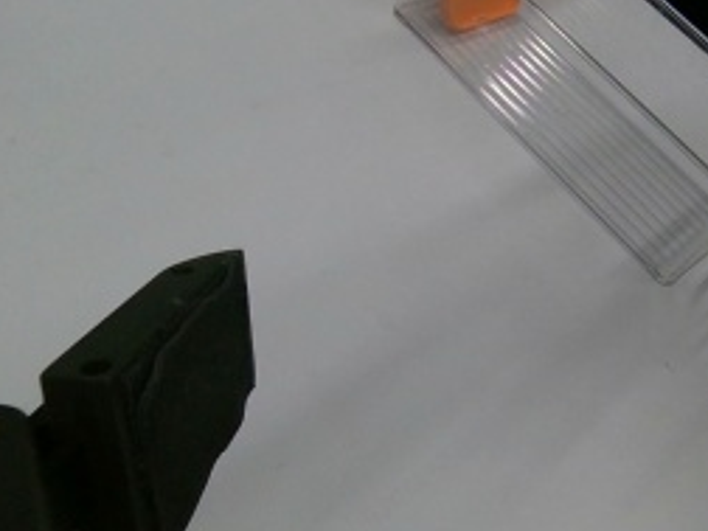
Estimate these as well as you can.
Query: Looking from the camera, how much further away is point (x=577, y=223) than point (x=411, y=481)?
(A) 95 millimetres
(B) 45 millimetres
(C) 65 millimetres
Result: (A)
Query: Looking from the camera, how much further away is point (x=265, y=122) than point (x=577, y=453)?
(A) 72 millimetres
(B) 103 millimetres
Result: (A)
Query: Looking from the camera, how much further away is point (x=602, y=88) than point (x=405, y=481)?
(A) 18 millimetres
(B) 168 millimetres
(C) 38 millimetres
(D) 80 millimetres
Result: (B)
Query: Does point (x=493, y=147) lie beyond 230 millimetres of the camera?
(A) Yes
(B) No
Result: (A)
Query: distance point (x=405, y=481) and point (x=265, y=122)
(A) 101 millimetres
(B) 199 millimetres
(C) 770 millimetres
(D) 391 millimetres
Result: (B)
